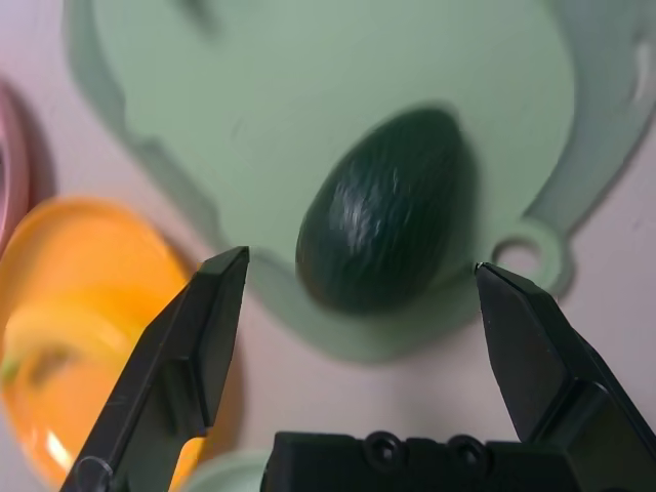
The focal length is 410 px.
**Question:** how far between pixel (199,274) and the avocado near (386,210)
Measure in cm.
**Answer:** 7.3 cm

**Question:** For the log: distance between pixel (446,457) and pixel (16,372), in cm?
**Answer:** 37.3 cm

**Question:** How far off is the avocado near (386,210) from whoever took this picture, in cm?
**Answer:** 14.7 cm

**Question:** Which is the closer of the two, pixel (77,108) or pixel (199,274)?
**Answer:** pixel (199,274)

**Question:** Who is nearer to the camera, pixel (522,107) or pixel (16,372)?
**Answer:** pixel (522,107)

